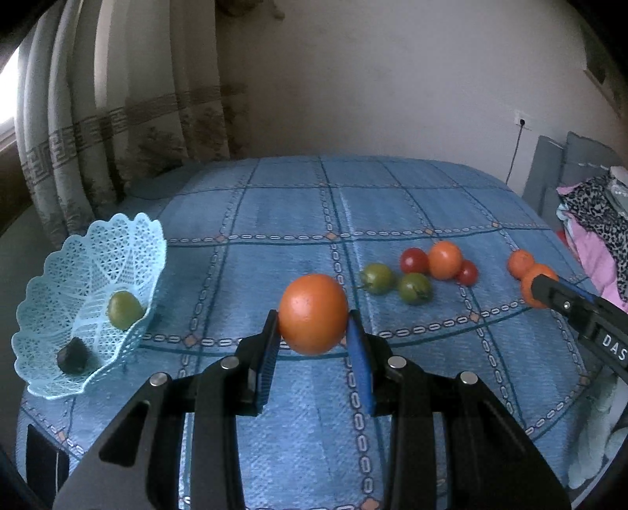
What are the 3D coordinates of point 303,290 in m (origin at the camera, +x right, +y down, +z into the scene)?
(-0.004, 0.015, 0.110)

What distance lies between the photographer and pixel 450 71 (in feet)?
2.506

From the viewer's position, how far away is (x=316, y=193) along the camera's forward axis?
346 mm

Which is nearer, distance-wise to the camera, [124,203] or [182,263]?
[182,263]

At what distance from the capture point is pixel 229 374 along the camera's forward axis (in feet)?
0.236

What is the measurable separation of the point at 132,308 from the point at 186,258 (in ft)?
0.302

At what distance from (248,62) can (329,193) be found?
93.8cm

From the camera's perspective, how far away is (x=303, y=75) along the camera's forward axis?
84.7 cm

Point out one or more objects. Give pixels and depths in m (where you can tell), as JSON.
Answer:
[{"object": "blue checked cloth", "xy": [283, 412], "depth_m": 0.137}, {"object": "pale lattice basket", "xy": [47, 377]}, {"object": "green fruit", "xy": [125, 310], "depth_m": 0.154}, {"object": "smooth orange tomato", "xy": [313, 314], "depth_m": 0.106}]

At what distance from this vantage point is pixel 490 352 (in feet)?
0.522

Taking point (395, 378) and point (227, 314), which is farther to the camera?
point (227, 314)

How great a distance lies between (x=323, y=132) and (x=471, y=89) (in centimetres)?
83.9

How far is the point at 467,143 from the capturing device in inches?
39.30

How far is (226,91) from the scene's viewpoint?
814mm

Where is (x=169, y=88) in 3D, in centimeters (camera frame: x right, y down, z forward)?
(-33.5, -40.0, 39.1)

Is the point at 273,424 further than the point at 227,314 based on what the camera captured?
No

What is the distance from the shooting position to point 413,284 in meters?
0.193

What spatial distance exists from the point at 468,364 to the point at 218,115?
0.838 meters
